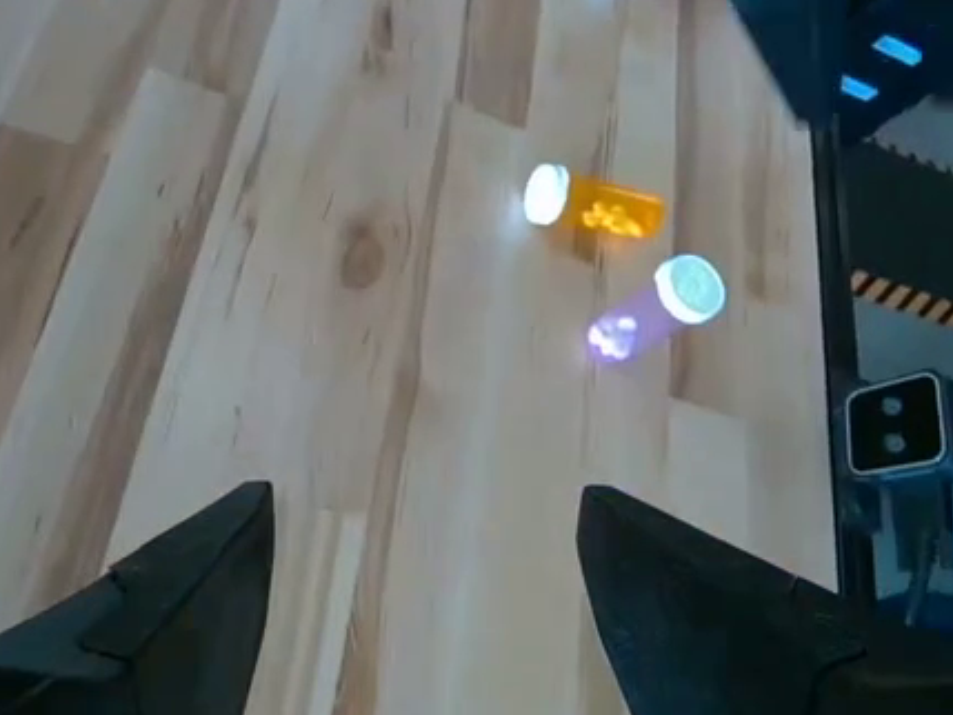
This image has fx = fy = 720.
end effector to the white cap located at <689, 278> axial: 7 in
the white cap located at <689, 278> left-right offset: right: 4 in
